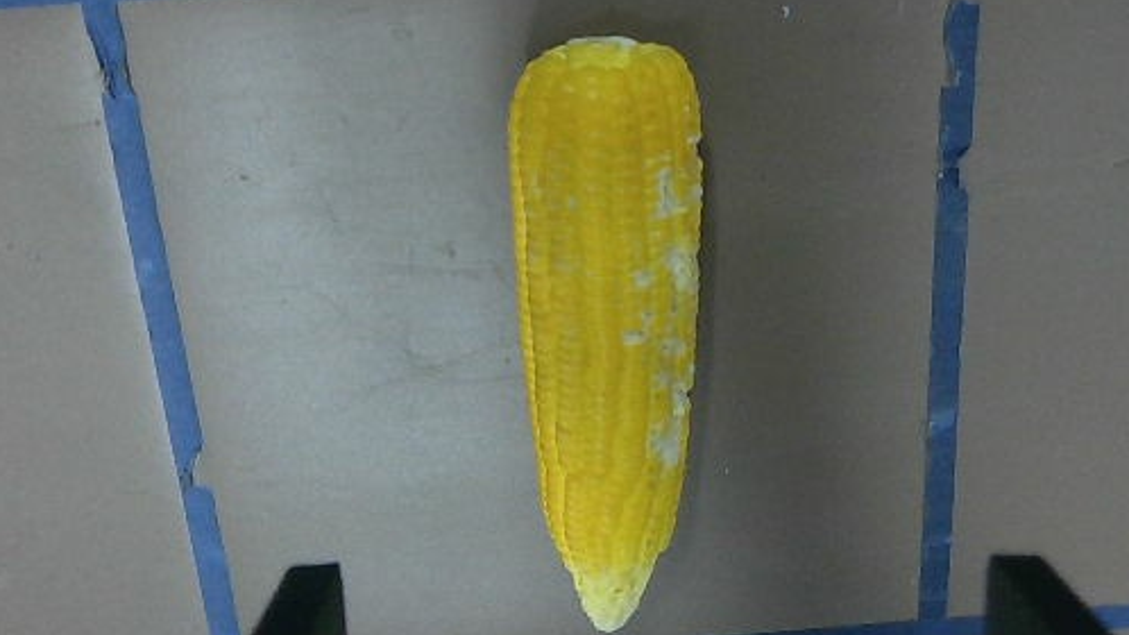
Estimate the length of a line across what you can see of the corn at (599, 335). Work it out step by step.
Real size ~ 4.7 cm
Opposite edges: (522, 335), (694, 335)
Apparent size = 694 - 522 = 172 px
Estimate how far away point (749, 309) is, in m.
0.32
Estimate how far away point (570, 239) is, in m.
0.27
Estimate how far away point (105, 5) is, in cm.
28.8
